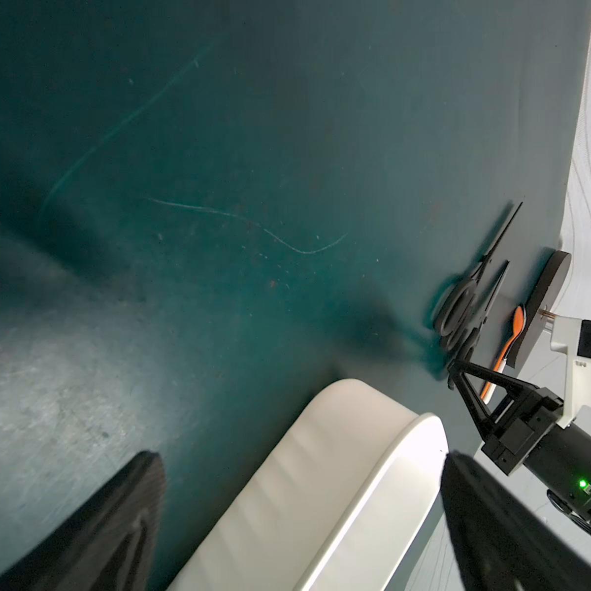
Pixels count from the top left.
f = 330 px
How far away from the fingertips is the black-handled scissors at (454, 312), in m? Answer: ~0.281 metres.
